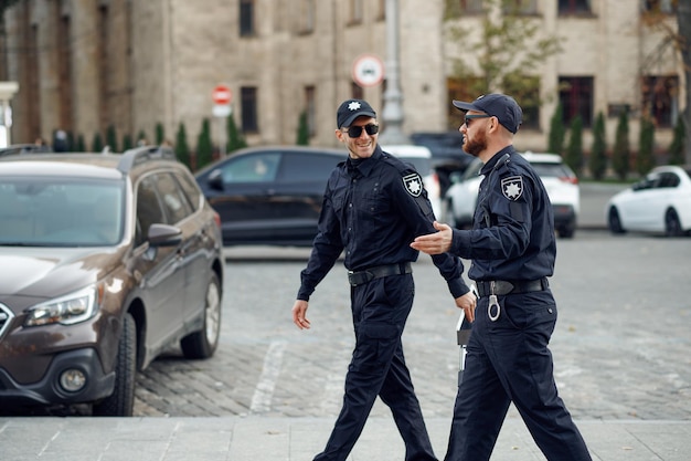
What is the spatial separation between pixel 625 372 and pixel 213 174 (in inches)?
422

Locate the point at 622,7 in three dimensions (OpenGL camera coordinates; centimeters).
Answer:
(932, 752, -4675)

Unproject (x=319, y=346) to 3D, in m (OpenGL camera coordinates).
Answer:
(-0.22, -1.00, -12.01)

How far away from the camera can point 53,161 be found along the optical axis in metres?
10.2

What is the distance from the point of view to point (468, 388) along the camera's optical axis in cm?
589

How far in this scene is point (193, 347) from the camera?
1120cm

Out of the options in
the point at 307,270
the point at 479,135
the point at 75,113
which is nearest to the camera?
the point at 479,135

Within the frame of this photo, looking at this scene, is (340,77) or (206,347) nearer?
(206,347)

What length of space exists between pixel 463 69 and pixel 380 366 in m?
35.3

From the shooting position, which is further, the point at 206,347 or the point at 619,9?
the point at 619,9

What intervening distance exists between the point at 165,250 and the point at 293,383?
1403 millimetres

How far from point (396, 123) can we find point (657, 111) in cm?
1967

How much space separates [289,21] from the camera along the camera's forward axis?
53250 mm

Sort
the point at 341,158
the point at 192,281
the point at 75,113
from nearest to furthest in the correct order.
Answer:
the point at 192,281 < the point at 341,158 < the point at 75,113

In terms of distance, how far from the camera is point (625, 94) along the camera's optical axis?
1868 inches

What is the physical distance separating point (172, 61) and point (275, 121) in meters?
4.50

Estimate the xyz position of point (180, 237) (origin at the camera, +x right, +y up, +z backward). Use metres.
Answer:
(-1.15, -0.05, -9.70)

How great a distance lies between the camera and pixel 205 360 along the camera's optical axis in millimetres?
11352

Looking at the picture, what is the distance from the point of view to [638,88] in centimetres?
4678

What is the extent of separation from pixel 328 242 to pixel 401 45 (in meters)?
38.6

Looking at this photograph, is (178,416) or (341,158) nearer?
(178,416)

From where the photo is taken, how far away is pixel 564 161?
1743 inches

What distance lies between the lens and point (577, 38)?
47.2 meters
